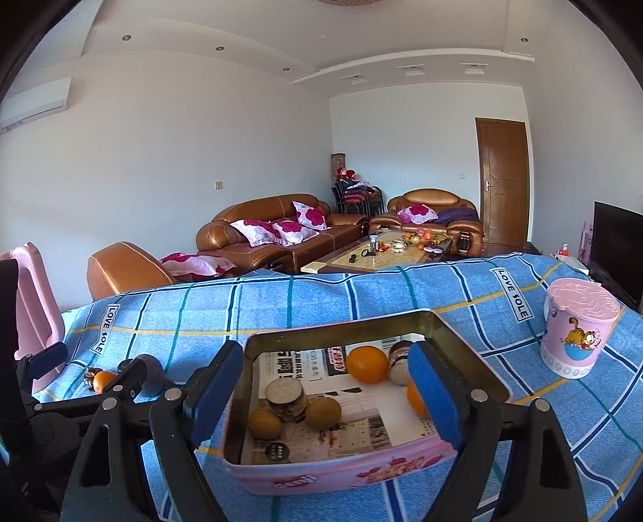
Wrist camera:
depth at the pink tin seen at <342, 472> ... 0.110 meters.
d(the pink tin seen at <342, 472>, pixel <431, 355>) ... 0.090 meters.
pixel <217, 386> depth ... 0.078 meters.
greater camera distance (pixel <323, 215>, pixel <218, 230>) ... Pixel <323, 215>.
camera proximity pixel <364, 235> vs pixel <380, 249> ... Pixel <380, 249>.
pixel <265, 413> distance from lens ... 0.169 meters.
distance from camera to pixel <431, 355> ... 0.090 meters.
